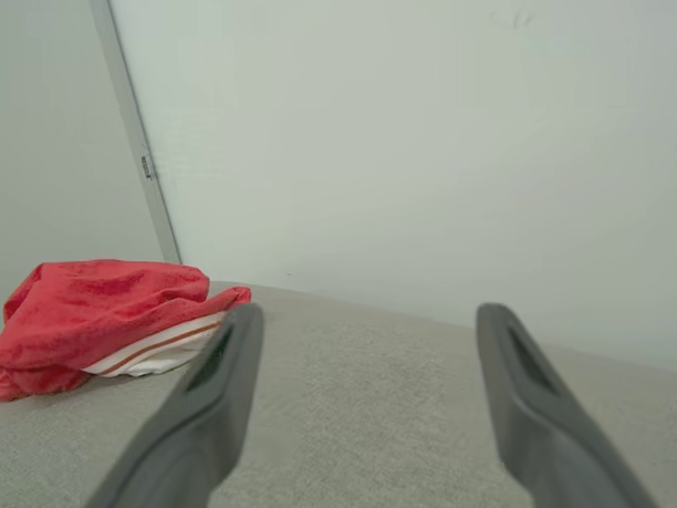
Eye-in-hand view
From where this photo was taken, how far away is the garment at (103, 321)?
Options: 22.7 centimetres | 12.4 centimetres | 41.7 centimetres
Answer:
41.7 centimetres
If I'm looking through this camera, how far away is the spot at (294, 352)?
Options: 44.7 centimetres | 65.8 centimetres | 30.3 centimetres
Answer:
44.7 centimetres
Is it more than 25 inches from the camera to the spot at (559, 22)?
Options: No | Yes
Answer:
No
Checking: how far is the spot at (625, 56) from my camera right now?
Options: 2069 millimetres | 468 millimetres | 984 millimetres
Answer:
468 millimetres
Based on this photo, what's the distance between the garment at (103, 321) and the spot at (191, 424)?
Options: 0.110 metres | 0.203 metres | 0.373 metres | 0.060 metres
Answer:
0.373 metres
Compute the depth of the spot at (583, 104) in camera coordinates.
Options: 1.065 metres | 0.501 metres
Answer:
0.501 metres
